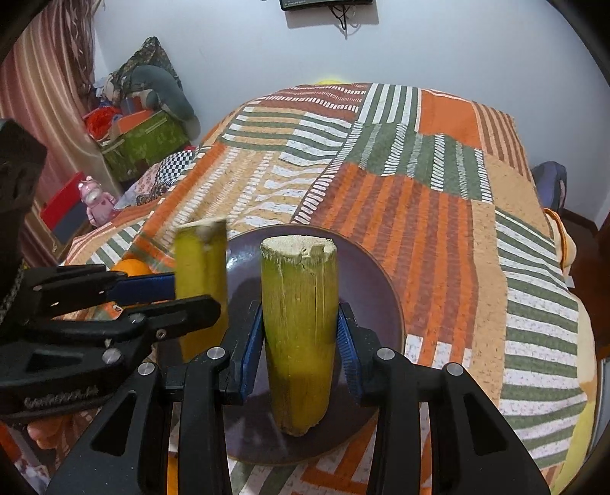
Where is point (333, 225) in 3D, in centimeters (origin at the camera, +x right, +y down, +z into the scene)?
(3.5, -2.7, 23.2)

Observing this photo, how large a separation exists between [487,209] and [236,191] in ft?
1.060

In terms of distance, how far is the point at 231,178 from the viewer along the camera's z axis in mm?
314

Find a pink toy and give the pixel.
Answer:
[95,202]

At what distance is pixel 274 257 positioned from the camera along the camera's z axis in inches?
3.83

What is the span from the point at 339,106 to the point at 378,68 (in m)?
0.785

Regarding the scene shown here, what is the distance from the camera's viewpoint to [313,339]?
0.320ft

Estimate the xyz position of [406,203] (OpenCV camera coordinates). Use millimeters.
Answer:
(118, -53, 233)

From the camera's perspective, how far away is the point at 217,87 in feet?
3.476

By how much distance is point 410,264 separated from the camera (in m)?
0.188

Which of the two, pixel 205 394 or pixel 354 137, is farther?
pixel 354 137

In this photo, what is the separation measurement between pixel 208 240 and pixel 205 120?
1.519 m

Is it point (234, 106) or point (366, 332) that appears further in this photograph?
point (234, 106)

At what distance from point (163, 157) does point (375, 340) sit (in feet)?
5.032

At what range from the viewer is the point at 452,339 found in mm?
136

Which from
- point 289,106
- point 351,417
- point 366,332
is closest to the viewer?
point 366,332

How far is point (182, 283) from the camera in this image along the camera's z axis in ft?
0.400

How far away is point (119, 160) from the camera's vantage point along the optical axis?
106.7 cm
